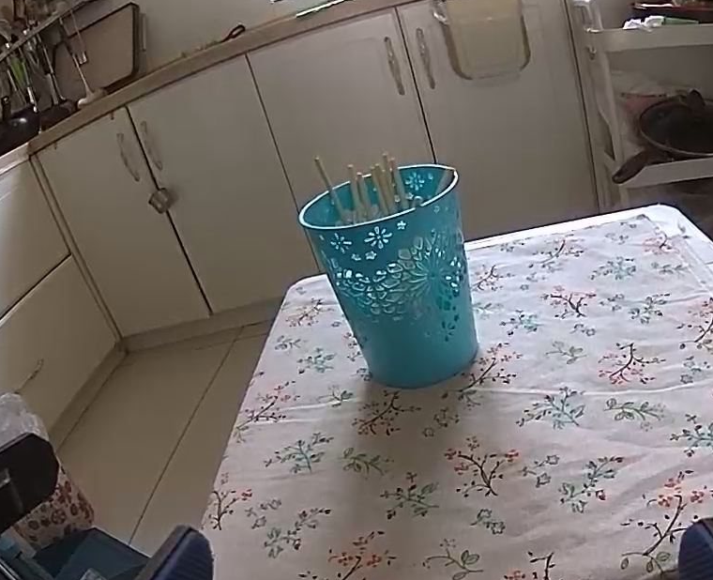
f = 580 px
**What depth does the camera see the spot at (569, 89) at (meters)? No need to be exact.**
1.2

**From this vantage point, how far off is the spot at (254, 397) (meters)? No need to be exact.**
0.5

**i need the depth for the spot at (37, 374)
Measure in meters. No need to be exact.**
1.4

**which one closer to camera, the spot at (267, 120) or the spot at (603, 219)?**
spot at (603, 219)

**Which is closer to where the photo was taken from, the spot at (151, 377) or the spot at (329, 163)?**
spot at (329, 163)

